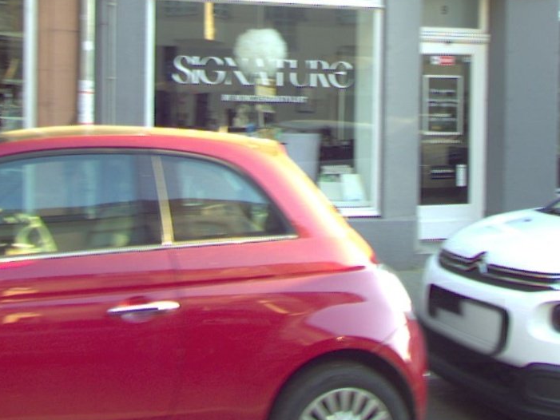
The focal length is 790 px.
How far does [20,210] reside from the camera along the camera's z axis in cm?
299

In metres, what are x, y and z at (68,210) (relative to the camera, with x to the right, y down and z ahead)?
(-0.83, 0.00, 3.06)

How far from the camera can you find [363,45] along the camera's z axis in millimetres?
8334

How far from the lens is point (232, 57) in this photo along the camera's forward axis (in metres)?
7.37

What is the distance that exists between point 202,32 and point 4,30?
560 cm

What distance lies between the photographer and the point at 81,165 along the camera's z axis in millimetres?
3062

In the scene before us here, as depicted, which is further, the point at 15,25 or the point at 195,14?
the point at 195,14

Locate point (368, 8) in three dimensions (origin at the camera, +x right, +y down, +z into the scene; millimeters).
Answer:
(901, -2002, 8217)

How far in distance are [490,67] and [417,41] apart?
1.22 metres

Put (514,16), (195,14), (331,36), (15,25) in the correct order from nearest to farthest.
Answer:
(15,25)
(514,16)
(195,14)
(331,36)

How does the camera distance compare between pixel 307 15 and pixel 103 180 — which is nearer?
pixel 103 180

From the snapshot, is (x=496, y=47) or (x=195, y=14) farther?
(x=195, y=14)

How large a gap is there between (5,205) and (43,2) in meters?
4.12

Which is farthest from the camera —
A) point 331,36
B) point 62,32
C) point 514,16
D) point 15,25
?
point 331,36

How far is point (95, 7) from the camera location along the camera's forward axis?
6771 millimetres

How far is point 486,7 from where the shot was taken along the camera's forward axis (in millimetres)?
8854

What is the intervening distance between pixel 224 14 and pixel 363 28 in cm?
433

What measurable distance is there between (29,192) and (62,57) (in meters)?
4.08

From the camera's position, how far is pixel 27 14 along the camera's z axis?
674 centimetres

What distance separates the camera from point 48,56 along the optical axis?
668 centimetres

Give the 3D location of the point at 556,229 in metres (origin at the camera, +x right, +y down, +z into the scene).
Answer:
(1.38, 0.08, 4.27)

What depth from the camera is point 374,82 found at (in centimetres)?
812

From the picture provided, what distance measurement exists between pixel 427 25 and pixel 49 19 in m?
4.09
